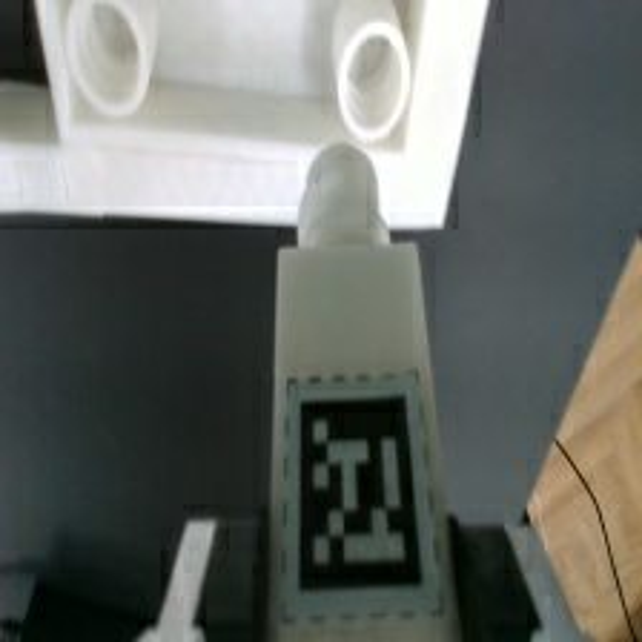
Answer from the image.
The range from the camera to point (147, 32) is 194 mm.
The distance from the camera to point (270, 93) is 230 mm.
Comparing point (47, 107) with point (73, 431), the nearer to the camera is point (47, 107).
Measured from the camera, point (144, 267) is 269 mm away.
Point (24, 247) is at a depth of 256 mm.
From the viewpoint of this photo, point (199, 247) is 266 mm away.
